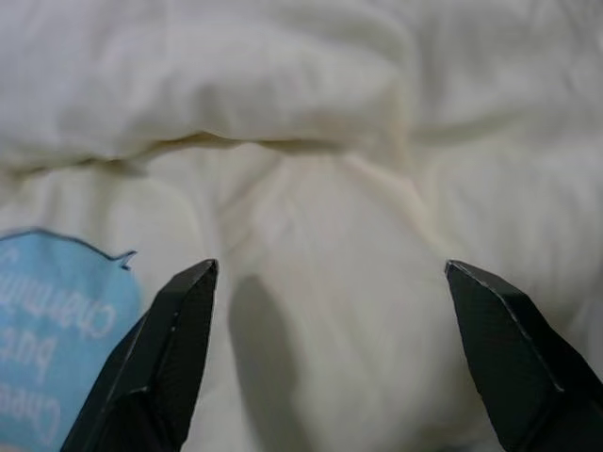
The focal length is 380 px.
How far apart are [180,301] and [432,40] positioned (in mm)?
122

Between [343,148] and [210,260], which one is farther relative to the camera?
[343,148]

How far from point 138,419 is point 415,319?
84mm

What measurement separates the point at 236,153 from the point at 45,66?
77 mm

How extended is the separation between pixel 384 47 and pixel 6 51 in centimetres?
14.1

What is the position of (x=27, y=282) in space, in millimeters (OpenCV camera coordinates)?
(-102, 23, 139)

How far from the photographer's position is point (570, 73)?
0.439 feet

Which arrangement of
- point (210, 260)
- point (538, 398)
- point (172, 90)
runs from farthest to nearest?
point (172, 90)
point (210, 260)
point (538, 398)

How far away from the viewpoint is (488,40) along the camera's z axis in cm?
13.5

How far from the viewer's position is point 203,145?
160 millimetres

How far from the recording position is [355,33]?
0.140 metres

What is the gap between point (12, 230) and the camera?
5.92 inches

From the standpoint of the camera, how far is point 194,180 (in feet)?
0.496

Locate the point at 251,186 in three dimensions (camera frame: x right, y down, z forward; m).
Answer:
(-0.021, -0.013, 0.149)

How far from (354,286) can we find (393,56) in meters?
0.081

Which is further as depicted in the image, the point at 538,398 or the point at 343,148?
the point at 343,148

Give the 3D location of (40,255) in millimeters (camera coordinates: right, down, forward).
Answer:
(-101, 14, 144)

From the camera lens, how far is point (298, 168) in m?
0.153

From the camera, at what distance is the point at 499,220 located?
0.414 feet

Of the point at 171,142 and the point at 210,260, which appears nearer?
the point at 210,260

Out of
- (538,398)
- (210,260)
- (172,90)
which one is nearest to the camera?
(538,398)

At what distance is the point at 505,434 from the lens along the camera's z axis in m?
0.080

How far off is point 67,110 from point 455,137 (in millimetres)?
150
